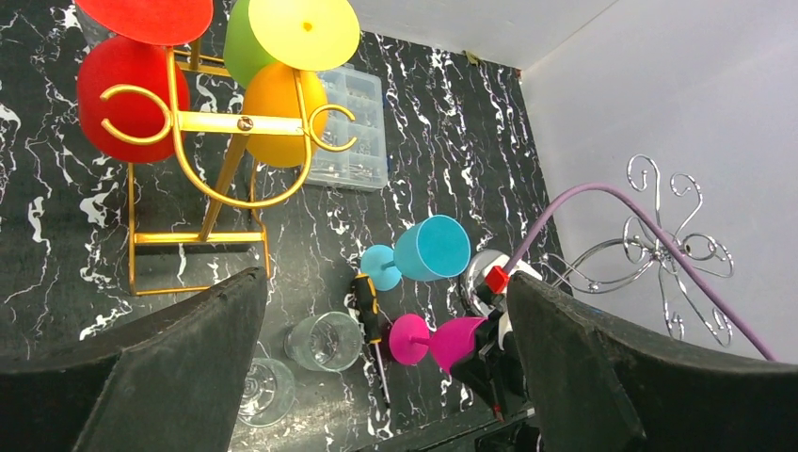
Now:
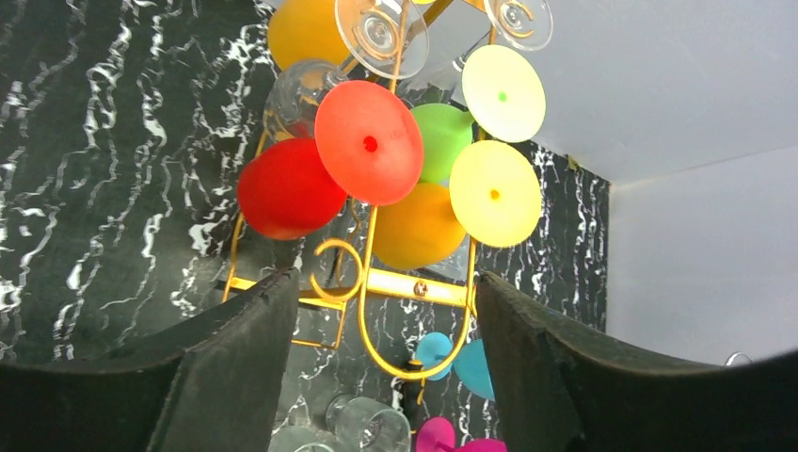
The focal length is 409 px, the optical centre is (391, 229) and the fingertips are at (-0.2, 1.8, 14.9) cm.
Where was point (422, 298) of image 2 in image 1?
[250, 132]
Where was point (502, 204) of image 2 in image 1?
[317, 33]
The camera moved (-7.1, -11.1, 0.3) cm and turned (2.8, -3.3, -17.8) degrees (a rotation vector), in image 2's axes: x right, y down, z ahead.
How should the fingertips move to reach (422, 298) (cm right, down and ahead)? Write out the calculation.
Same point in image 1: (250, 132)
Lens distortion: small
With the camera's turn undone = (250, 132) rotated by (-2.8, 3.3, 17.8) degrees = (309, 120)
Disparity in y = 120 - 298 = -178 px
Pixels from centre = 120 - 229 = -109 px
Depth = (focal length · move down - pixels from centre · move ahead) / disparity = (409 · (-11.1) - (-109) · 0.3) / (-178) = (-4539.9 - (-32.7)) / (-178) = -4507.2 / (-178) = 25.3 cm
Right of the camera = (x - centre x) · depth / focal length = (422 - 391) · 25.3 / 409 = 1.9 cm
Down from the camera = (y - centre y) · depth / focal length = (298 - 229) · 25.3 / 409 = 4.3 cm
Offset = (right, down, depth) - fingertips = (1.9, 4.3, 25.3) - (-0.2, 1.8, 14.9) = (2.1, 2.5, 10.4) cm
Would closing now pinch that exact spot? no
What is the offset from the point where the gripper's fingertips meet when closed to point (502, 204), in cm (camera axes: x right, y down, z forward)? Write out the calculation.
Same point in image 1: (317, 33)
Lens distortion: small
With the camera's turn undone = (317, 33) rotated by (-2.8, 3.3, 17.8) degrees = (401, 48)
Disparity in y = 48 - 204 = -156 px
Pixels from centre = 48 - 229 = -181 px
Depth = (focal length · move down - pixels from centre · move ahead) / disparity = (409 · (-11.1) - (-181) · 0.3) / (-156) = (-4539.9 - (-54.3)) / (-156) = -4485.6 / (-156) = 28.8 cm
Right of the camera = (x - centre x) · depth / focal length = (502 - 391) · 28.8 / 409 = 7.8 cm
Down from the camera = (y - centre y) · depth / focal length = (204 - 229) · 28.8 / 409 = -1.8 cm
Offset = (right, down, depth) - fingertips = (7.8, -1.8, 28.8) - (-0.2, 1.8, 14.9) = (8.0, -3.6, 13.9) cm
Would closing now pinch that exact spot? no
